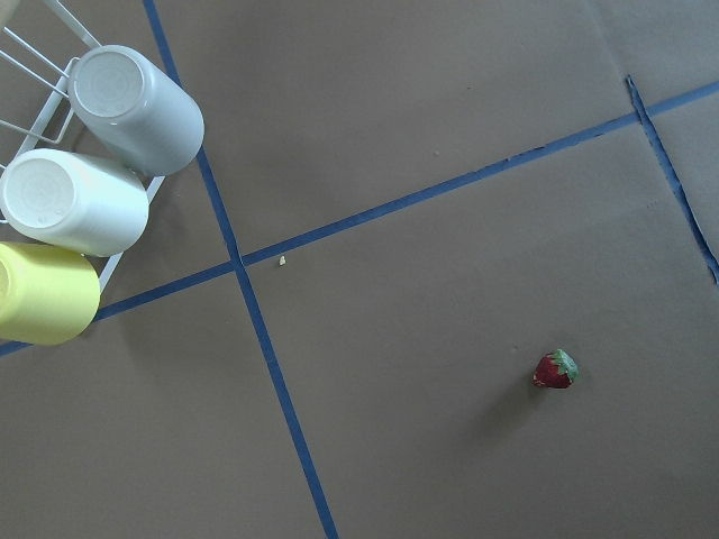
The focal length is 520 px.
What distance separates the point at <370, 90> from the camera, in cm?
49.0 cm
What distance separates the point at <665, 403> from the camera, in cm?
45.1 cm
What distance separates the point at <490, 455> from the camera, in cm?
44.8 cm
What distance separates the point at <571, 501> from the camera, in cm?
44.3 cm
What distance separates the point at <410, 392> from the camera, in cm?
45.6 cm
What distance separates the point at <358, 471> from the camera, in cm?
44.9 cm
